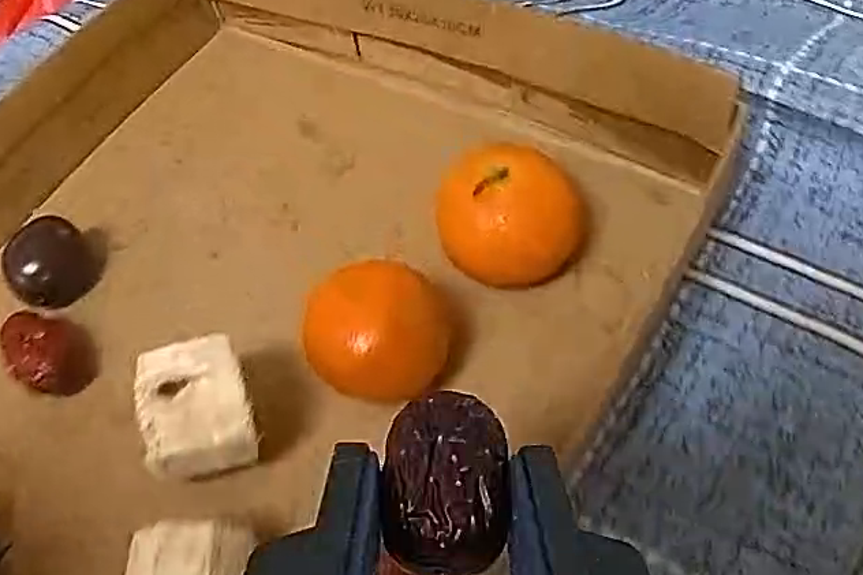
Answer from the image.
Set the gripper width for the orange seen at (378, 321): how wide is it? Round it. 3 cm
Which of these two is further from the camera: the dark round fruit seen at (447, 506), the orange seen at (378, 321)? The orange
